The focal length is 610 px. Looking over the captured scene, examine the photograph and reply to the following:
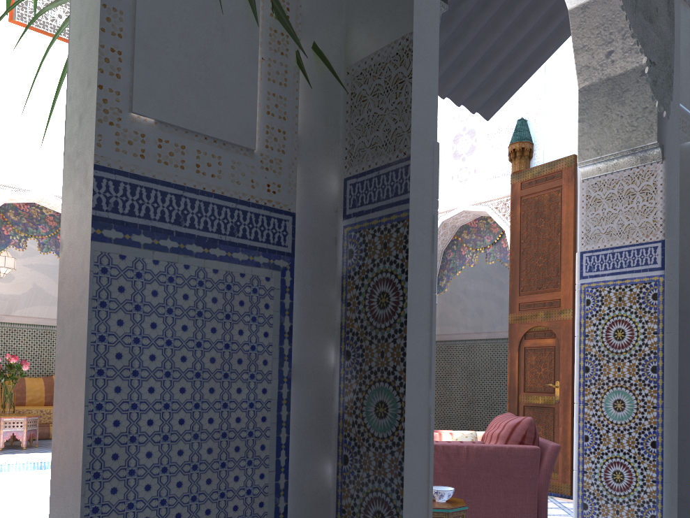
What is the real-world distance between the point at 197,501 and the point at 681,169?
234 centimetres

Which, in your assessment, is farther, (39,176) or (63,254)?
(39,176)

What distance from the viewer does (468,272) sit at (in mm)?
8240

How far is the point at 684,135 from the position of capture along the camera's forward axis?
2858 millimetres

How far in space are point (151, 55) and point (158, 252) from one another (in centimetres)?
35

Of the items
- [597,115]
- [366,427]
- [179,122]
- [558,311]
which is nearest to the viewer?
[179,122]

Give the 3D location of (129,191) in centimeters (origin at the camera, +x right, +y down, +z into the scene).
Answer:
(-38, -12, 110)

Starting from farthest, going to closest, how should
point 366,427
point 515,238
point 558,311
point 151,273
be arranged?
point 515,238
point 558,311
point 366,427
point 151,273

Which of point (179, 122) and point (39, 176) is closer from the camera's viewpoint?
point (179, 122)

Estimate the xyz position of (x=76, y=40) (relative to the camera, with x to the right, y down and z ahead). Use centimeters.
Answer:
(-43, -34, 104)

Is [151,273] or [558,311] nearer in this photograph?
[151,273]

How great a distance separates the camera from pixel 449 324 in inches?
328

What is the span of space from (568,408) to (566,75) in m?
2.54

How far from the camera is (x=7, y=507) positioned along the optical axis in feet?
11.8

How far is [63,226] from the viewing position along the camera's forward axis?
3.30 ft

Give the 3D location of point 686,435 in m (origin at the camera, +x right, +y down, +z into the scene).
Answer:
(1.33, 0.68, 2.32)

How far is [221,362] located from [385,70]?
716 mm

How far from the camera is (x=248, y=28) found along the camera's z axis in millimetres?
1318

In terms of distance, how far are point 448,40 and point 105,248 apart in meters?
2.04

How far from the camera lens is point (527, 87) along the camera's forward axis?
206 inches

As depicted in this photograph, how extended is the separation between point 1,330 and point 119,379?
7.06m

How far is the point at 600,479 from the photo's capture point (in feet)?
6.34

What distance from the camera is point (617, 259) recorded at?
204 cm
